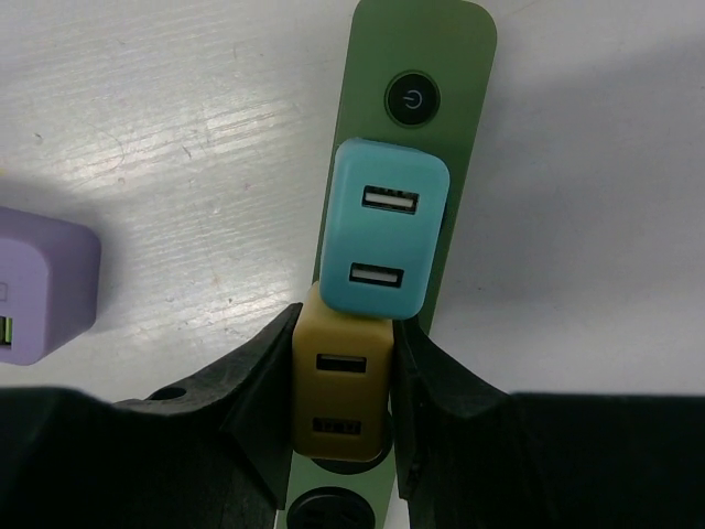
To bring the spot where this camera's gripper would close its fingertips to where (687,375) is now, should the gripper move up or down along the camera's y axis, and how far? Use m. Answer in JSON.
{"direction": "down", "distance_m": 0.032}

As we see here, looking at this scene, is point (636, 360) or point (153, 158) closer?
point (153, 158)

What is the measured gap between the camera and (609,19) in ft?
0.488

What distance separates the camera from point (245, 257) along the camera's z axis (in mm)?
168

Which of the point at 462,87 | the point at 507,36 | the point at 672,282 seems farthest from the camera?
the point at 672,282

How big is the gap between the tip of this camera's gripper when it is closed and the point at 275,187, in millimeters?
54

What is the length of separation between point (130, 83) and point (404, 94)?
9.7cm

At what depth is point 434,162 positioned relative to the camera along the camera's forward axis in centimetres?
9.8

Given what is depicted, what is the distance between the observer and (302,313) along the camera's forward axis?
115mm

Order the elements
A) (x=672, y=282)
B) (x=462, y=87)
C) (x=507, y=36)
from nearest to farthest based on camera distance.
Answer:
1. (x=462, y=87)
2. (x=507, y=36)
3. (x=672, y=282)

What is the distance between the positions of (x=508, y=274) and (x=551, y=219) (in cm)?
2.7

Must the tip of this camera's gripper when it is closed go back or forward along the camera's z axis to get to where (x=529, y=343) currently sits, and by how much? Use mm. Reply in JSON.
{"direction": "forward", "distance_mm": 33}

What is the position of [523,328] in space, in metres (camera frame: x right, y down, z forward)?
(0.068, 0.028, 0.181)

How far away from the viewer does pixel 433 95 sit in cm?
12.5

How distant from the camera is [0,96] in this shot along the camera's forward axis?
148 millimetres

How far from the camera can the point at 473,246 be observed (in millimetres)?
170

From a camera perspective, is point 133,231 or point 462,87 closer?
point 462,87

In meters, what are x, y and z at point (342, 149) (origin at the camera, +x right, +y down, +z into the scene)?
(-0.004, -0.026, 0.100)

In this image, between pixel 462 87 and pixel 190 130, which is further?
pixel 190 130

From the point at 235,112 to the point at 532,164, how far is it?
0.363 ft

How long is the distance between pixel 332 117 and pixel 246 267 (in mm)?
65

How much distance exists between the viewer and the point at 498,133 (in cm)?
15.8

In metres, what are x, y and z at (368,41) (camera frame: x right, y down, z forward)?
(0.002, -0.063, 0.122)

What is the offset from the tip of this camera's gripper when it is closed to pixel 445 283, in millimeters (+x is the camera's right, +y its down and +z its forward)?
(39, -10, 24)

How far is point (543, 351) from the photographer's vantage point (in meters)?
0.184

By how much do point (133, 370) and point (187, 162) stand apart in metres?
0.091

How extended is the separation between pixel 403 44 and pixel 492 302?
0.342 ft
